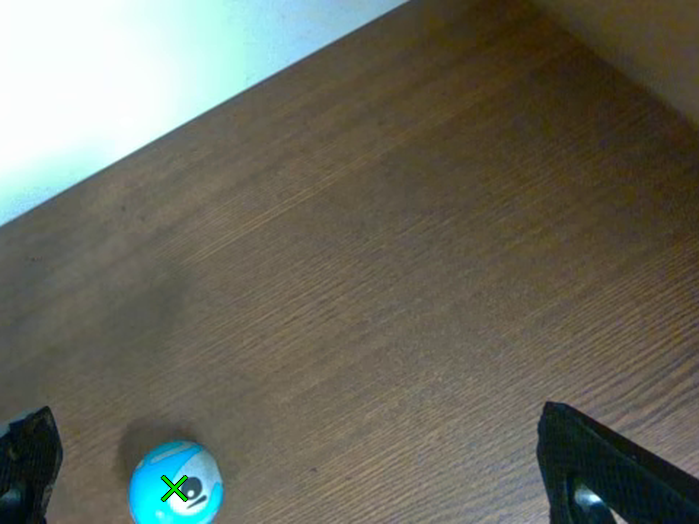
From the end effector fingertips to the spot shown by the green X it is 8.7 inches.
